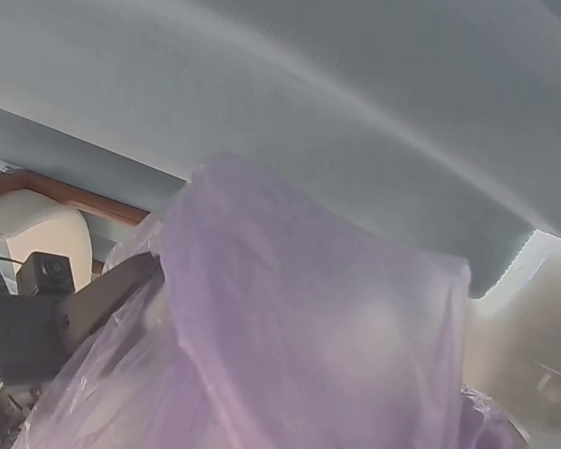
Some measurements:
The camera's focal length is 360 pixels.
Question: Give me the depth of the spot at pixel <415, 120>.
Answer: 21.9 cm

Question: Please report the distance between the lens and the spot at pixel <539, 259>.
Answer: 41.0 cm

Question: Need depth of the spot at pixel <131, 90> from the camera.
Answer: 35.0 cm

